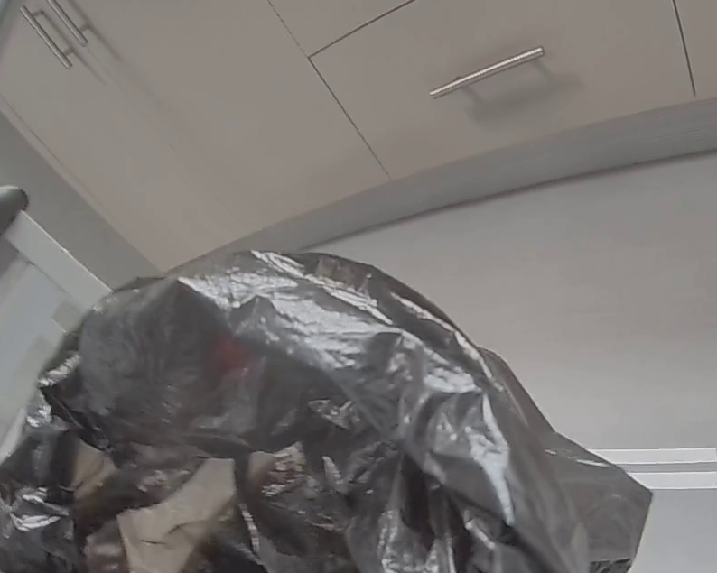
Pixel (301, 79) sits 67.5 cm from the camera.
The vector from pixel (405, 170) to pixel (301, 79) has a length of 20.4 cm.
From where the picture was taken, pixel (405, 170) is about 72.7 cm away.
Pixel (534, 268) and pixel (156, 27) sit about 67.5 cm from each other.
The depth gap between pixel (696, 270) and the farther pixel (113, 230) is 79.5 cm.
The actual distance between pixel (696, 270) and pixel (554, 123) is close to 26.5 cm.
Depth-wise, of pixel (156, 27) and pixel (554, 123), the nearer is pixel (554, 123).
